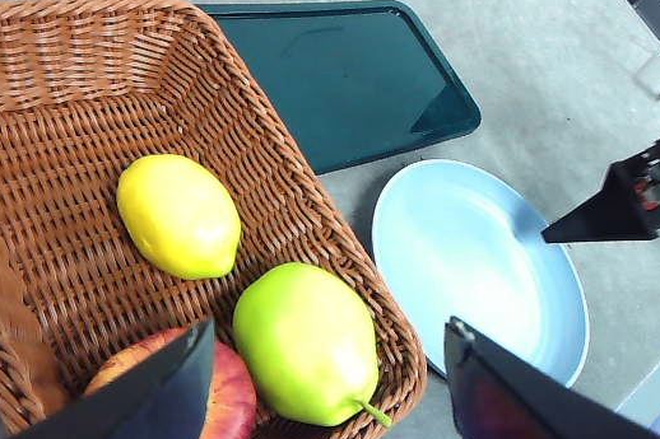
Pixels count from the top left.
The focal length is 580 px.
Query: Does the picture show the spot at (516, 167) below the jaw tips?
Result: no
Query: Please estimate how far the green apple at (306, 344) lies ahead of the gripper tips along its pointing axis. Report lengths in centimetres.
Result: 12.0 centimetres
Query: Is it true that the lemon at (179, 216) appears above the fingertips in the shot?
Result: yes
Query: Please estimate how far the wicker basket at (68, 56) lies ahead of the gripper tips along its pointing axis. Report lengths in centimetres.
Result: 24.3 centimetres
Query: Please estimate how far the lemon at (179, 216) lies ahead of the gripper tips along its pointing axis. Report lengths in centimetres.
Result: 16.2 centimetres
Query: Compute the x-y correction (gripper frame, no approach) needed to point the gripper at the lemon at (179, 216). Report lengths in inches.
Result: 3.0 inches left; 1.2 inches down
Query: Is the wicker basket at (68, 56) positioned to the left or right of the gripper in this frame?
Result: left
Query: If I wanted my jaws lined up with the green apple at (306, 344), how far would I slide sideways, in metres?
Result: 0.011 metres left
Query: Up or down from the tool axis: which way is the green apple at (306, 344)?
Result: down
